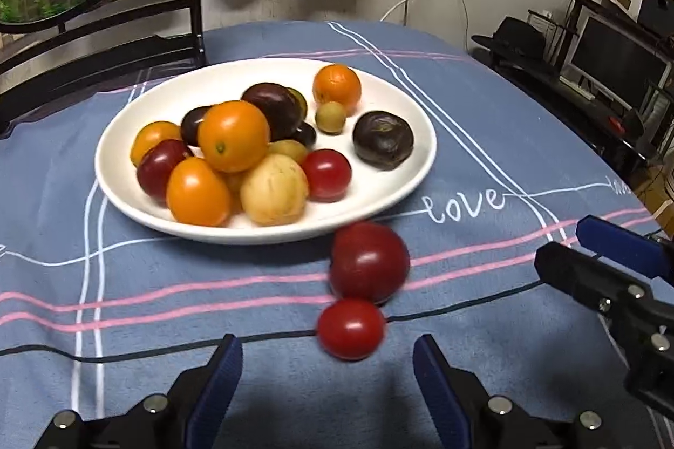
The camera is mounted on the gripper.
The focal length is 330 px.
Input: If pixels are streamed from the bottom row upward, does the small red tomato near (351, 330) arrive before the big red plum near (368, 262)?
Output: yes
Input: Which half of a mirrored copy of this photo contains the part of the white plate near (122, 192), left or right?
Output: right
